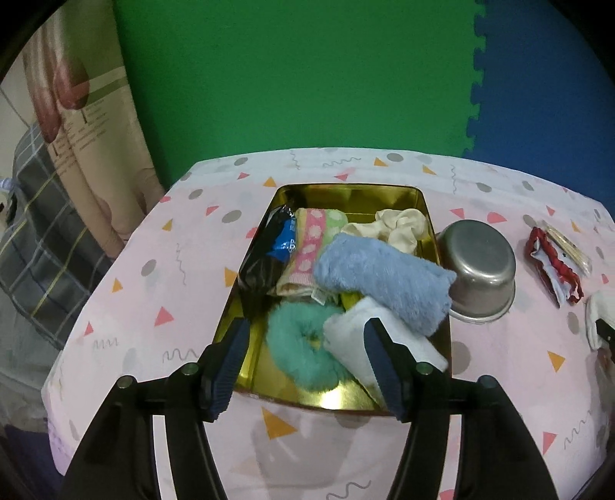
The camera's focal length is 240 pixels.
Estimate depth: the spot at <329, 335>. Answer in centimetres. About 14.8 centimetres from the camera.
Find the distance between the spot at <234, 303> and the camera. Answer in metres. The camera is 0.190 metres from the spot at <234, 303>.
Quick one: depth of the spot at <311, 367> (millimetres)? The spot at <311, 367> sits about 167 millimetres away.
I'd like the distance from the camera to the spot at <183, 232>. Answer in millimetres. Approximately 337 millimetres.
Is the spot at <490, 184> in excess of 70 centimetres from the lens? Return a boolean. False
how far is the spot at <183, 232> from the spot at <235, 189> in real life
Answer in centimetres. Approximately 11.8 centimetres.
